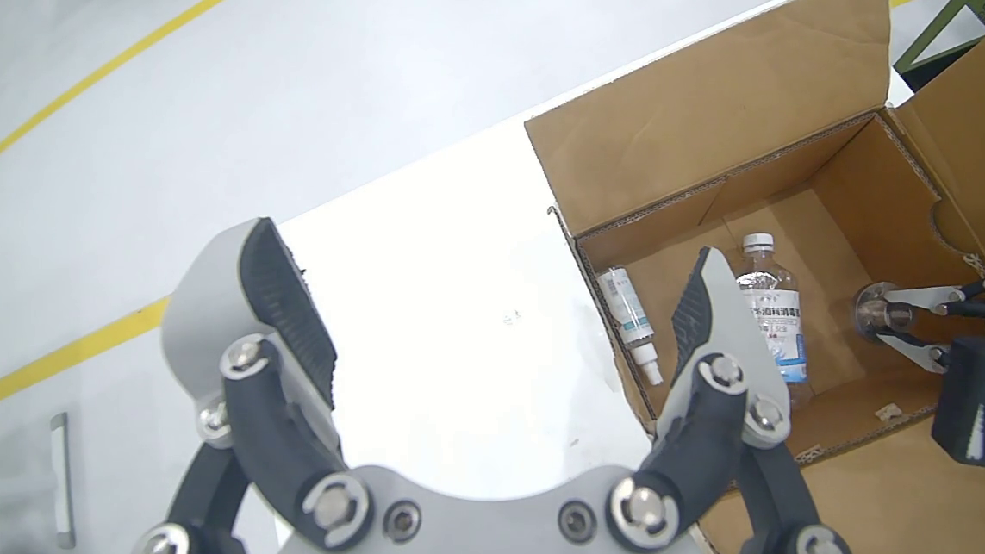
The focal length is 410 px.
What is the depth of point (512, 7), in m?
1.455
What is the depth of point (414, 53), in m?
1.506
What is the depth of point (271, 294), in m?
0.095
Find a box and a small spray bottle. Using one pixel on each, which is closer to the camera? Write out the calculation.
Box: at (764, 124), depth: about 34.9 cm
Small spray bottle: at (619, 295), depth: about 47.6 cm
Comparison: 34.9 < 47.6
Closer: box
